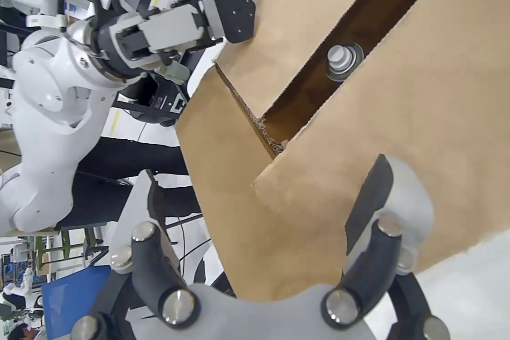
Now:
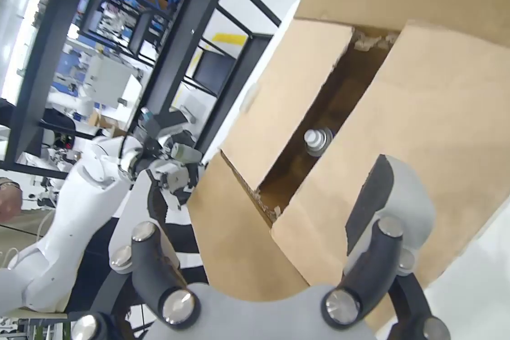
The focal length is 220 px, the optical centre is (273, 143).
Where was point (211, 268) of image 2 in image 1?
[207, 196]
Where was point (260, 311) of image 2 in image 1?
on the gripper
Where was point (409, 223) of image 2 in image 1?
on the gripper
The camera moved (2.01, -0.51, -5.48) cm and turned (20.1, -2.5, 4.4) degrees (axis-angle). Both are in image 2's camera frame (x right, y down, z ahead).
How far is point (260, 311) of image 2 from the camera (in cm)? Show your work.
Same point in image 1: it moves with the camera, so can't triangulate
Depth: about 5.6 cm
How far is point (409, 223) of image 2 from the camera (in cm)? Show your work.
Same point in image 1: it moves with the camera, so can't triangulate
Depth: about 7.6 cm
